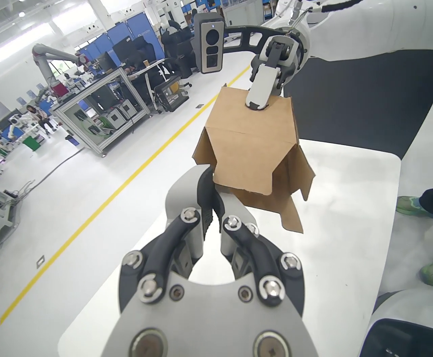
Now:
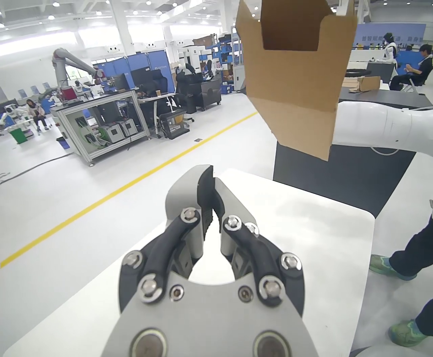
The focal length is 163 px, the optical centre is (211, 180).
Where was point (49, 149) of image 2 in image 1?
[62, 149]
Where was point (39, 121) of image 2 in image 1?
[45, 124]
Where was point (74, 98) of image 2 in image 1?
[67, 92]
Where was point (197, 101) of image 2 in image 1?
[190, 62]
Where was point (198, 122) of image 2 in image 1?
[196, 85]
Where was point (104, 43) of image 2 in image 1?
[80, 24]
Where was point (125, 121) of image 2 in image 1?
[121, 103]
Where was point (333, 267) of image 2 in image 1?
[352, 222]
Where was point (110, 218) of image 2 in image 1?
[133, 202]
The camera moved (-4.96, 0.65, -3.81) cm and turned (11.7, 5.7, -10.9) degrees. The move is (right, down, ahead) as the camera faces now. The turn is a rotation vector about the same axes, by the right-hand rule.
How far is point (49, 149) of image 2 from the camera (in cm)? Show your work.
In image 1: (62, 149)
Lens distortion: too large to triangulate
Depth by eye ≈ 388.0 cm
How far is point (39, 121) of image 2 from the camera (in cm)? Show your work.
In image 1: (45, 124)
Lens distortion: too large to triangulate
Depth by eye ≈ 572.3 cm
